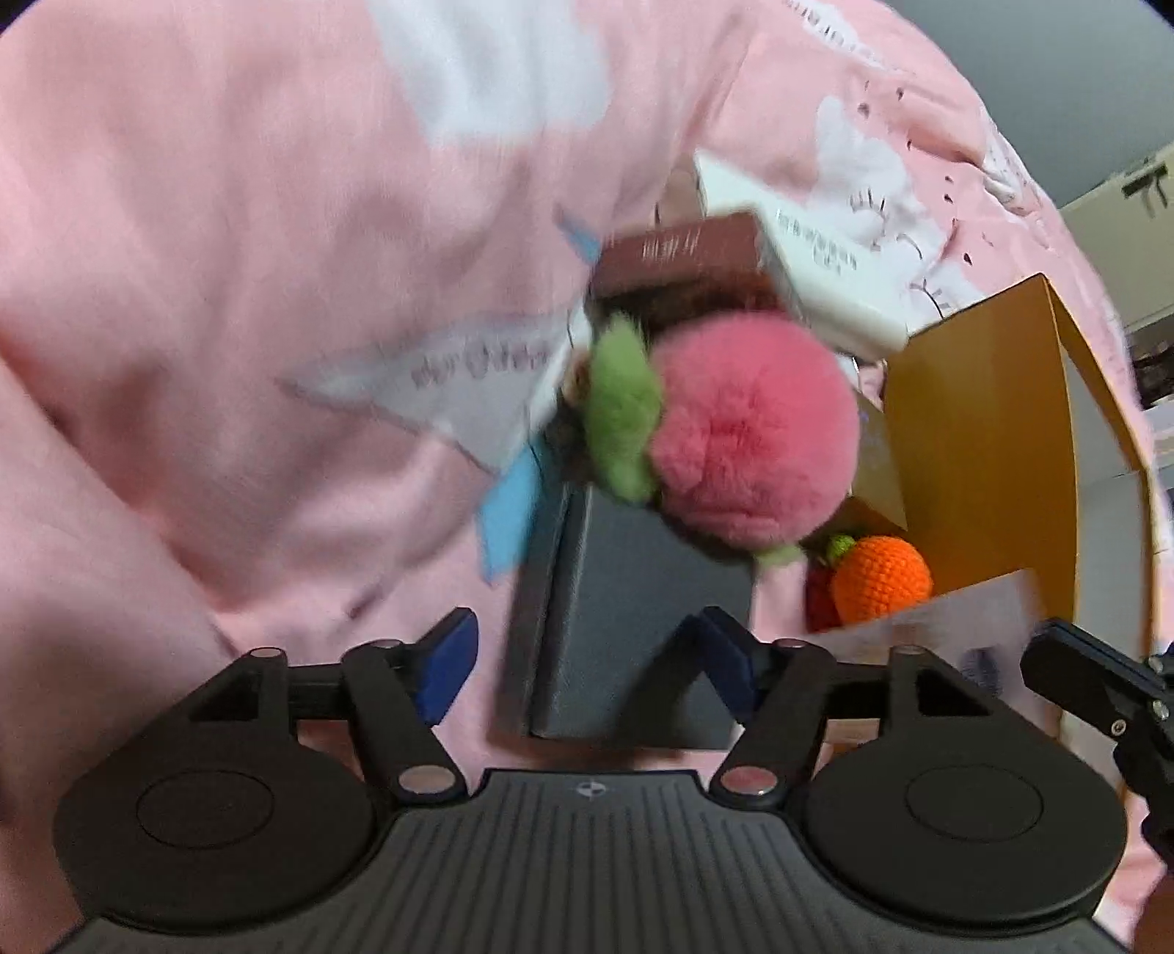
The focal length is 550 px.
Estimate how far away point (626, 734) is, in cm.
13.7
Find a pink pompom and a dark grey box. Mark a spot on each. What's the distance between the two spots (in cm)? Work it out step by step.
Pink pompom: at (749, 434), depth: about 14.8 cm
Dark grey box: at (632, 624), depth: about 14.8 cm
Gap across the image: about 6.2 cm
Depth gap = 14.8 - 14.8 = 0.0 cm
Straight-line distance = sqrt(gap across the image^2 + depth gap^2) = sqrt(6.2^2 + 0.0^2) = 6.2 cm
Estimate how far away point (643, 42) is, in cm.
13.4
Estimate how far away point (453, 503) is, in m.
0.144
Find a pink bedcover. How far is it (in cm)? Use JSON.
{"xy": [221, 331], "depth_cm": 6.6}
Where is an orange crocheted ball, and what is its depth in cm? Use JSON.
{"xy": [881, 580], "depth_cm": 18.9}
